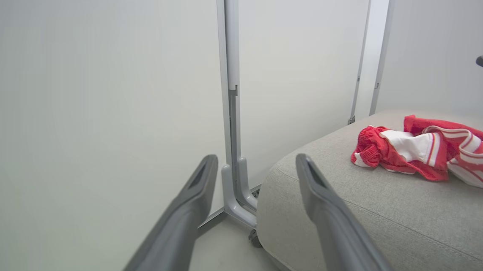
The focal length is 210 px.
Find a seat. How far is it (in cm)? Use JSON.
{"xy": [449, 228], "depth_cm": 29.1}
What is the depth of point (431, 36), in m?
1.074
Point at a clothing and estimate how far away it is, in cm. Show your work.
Pixel: (437, 146)
Opposite edges: (435, 180), (446, 121)
Span in pixels = √((446 - 435)² + (180 - 121)²) = 60 px
Real span ≈ 11.2 cm
Distance from the camera = focal length × real span / span in pixels = 210 × 11.2 / 60 = 39.2 cm
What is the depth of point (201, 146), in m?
0.622
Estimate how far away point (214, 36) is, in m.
0.560
